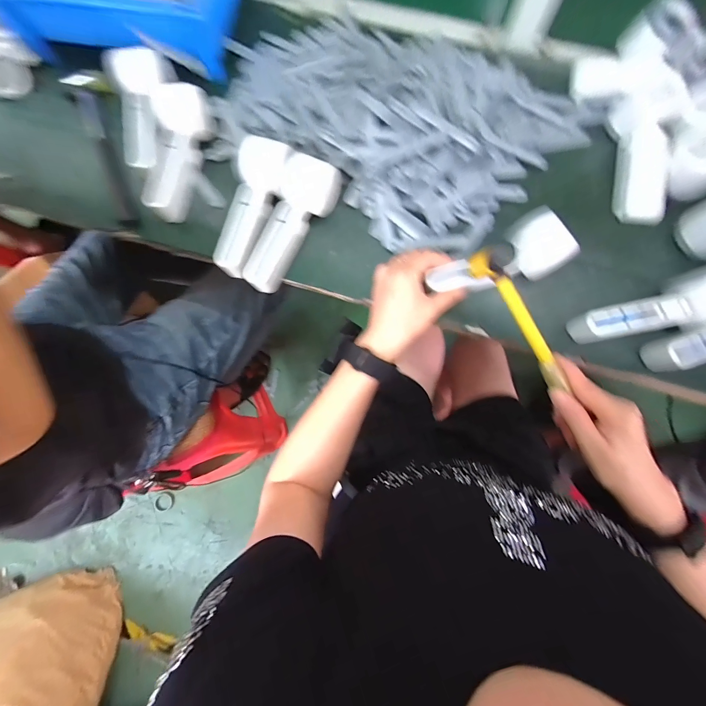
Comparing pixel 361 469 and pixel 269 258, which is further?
pixel 361 469

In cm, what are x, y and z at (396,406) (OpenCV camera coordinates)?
(6.8, 8.2, 50.0)

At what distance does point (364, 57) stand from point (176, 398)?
1.893 feet

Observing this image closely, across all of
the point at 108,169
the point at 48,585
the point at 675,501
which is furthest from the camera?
the point at 48,585

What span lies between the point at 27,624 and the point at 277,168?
4.190 ft

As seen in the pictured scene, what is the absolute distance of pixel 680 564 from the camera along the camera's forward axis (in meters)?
0.286

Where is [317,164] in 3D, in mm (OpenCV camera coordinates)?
(-42, -223, 382)

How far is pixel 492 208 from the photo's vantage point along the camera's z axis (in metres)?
0.409

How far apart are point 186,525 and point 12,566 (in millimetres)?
542

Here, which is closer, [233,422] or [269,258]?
[269,258]

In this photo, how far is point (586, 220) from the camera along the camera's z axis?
421 mm

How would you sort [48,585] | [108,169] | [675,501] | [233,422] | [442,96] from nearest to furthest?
[675,501]
[442,96]
[108,169]
[233,422]
[48,585]

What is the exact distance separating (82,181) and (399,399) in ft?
2.074

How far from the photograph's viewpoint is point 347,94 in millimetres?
401

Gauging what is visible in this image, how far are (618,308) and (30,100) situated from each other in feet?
2.744

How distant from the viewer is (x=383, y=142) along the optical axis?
393mm

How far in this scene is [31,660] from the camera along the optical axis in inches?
31.36

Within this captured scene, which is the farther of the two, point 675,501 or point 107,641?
point 107,641

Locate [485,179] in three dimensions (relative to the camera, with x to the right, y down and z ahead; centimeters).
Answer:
(16.5, -21.5, 40.0)

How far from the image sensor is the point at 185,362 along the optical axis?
1.756 ft

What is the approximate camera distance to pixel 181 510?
106.1 centimetres

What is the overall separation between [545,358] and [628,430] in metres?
0.090

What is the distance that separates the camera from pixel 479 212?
40.5cm
